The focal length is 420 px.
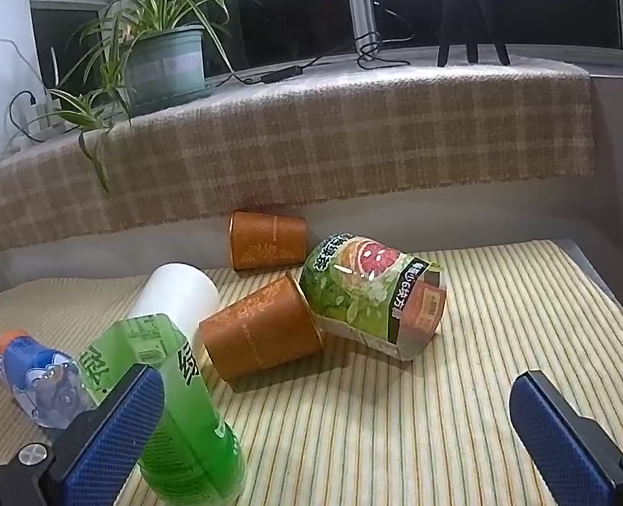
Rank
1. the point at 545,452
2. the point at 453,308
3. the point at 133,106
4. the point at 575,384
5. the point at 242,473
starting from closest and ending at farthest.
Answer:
the point at 545,452 → the point at 242,473 → the point at 575,384 → the point at 453,308 → the point at 133,106

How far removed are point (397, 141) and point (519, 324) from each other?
0.237m

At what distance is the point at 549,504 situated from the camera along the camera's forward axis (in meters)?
0.182

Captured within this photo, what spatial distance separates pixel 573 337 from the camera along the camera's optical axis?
29.9cm

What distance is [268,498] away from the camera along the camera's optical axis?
0.229 metres

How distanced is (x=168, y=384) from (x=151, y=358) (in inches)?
0.63

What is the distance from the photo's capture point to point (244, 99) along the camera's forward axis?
1.461ft

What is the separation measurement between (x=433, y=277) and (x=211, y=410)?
186 millimetres

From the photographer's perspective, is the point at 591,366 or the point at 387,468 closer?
the point at 387,468

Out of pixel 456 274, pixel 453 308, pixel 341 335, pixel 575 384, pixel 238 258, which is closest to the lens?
pixel 575 384

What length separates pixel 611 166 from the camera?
0.431m

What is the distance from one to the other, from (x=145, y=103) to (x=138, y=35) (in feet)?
0.350

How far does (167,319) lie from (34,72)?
84.3cm

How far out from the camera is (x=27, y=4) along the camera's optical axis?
0.645m

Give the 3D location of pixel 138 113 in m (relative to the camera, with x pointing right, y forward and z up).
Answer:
(-0.246, 0.531, 0.195)

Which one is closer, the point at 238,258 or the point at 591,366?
the point at 591,366

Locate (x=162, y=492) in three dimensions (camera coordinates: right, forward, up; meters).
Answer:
(-0.089, 0.206, -0.140)

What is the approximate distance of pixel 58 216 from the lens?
0.529 m

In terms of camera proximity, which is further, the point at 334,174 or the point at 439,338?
the point at 334,174

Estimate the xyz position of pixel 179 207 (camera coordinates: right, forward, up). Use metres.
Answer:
(-0.167, 0.510, 0.057)

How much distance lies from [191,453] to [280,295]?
0.147 meters

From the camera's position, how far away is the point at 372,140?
1.471ft

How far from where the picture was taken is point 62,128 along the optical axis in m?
0.727
